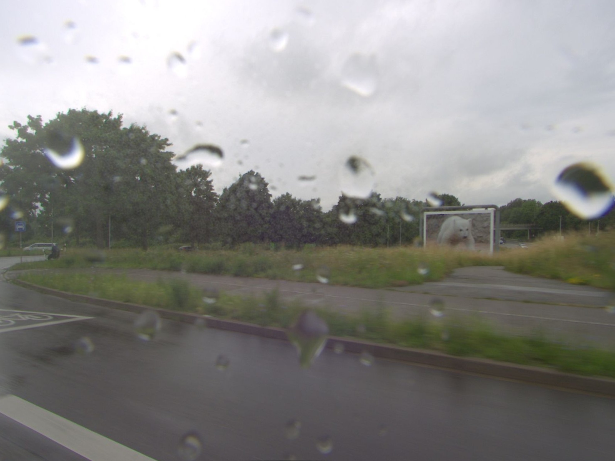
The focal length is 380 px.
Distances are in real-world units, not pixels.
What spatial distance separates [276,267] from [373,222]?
53427mm

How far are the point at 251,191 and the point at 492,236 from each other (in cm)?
3409

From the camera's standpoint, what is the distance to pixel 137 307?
815 cm

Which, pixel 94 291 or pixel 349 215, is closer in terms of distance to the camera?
pixel 94 291

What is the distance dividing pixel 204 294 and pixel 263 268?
5.42 meters

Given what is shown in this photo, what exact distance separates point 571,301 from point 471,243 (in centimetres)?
3645

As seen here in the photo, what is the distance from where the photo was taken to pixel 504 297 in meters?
8.85

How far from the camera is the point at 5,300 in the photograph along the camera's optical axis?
944cm

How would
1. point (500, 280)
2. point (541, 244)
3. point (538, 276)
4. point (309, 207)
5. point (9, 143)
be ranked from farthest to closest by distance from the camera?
point (309, 207)
point (9, 143)
point (541, 244)
point (538, 276)
point (500, 280)

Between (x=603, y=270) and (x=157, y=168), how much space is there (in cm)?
3073

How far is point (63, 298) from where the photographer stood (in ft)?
33.2

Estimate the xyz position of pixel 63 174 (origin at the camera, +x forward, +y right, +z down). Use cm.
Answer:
(3177, -2131, -470)

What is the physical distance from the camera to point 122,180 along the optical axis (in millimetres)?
30207

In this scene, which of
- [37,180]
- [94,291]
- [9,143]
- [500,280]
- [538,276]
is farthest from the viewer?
[9,143]

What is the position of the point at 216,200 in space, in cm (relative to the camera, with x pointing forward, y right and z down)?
(5313, -1307, -411)

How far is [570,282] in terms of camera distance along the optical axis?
1202cm

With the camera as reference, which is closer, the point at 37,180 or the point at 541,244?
the point at 541,244

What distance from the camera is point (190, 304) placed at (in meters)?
7.76

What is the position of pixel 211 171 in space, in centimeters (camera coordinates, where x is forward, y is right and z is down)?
(5379, -1393, -825)

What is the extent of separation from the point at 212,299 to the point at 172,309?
83 cm

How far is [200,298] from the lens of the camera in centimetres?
807

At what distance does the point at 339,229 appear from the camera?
237 ft

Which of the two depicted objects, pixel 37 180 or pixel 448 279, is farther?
pixel 37 180
